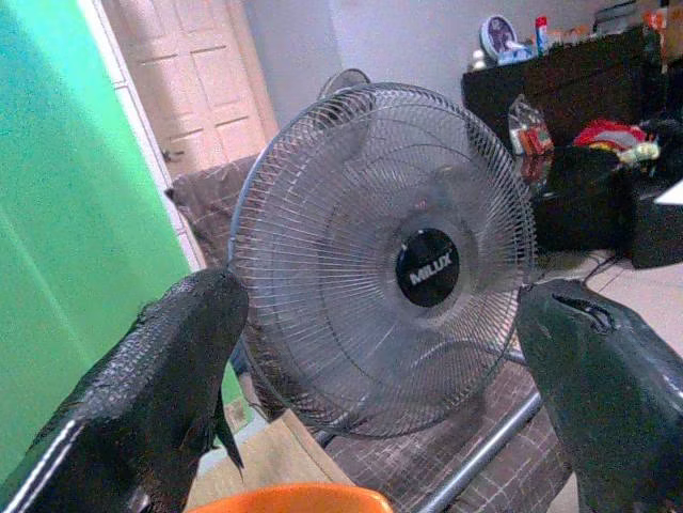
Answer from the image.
farther from camera: pixel [548, 399] than pixel [165, 385]? (Y/N)
Answer: Y
Please tell me the depth of pixel [403, 362] as seen from the camera. [centimeters]
Answer: 51.4
What's the depth of pixel [667, 375] in this frame in centimeters?
Answer: 6.2
Work out how far pixel [520, 207] is from the camera's viewpoint. [centimeters]
Answer: 52.6
Next, the distance between pixel [520, 207] and pixel [403, 362]. [centimeters]
Answer: 23.0
What's the distance to pixel [210, 398] from the camera position in centimeters?
Answer: 7.6
